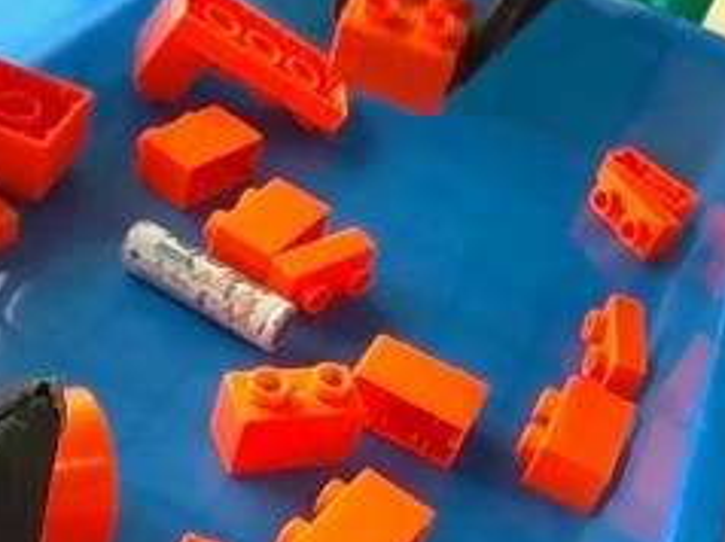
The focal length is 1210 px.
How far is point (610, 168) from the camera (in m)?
0.371
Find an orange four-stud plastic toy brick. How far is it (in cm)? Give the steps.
Location: (403, 25)
Edge pixels: (343, 20), (457, 55)
Span in pixels = sqrt((457 - 343)**2 + (55 - 20)**2) = 119 px
True span ~ 3.2 cm
Distance = focal length * true span / span in pixels = 1210 * 3.2 / 119 = 32.5 cm
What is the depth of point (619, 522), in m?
0.266
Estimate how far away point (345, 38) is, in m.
0.330
